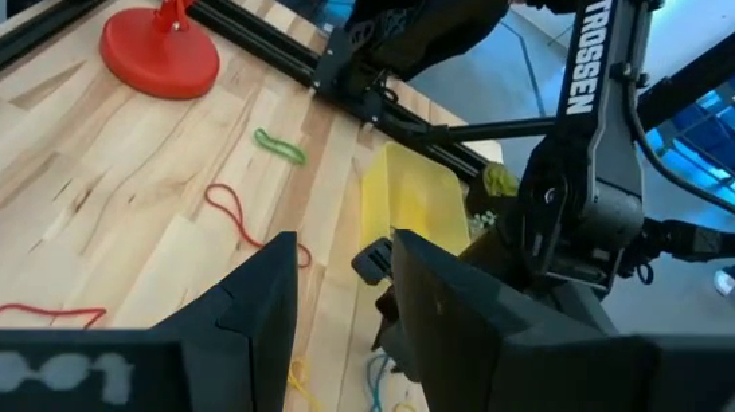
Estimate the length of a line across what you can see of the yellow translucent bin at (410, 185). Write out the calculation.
Physical size ≈ 14.5 cm
Edge pixels: (362, 194), (462, 201)
Apparent size = sqrt((462 - 362)^2 + (201 - 194)^2) = 100 px
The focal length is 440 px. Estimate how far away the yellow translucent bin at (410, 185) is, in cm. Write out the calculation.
Distance from the camera = focal length * physical size / apparent size = 440 * 14.5 / 100 = 63.8 cm
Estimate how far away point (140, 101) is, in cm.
51.6
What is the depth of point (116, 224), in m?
0.412
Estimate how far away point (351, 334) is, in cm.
46.4
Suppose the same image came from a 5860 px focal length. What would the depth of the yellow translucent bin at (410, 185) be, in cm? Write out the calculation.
Distance from the camera = focal length * physical size / apparent size = 5860 * 14.5 / 100 = 849.7 cm
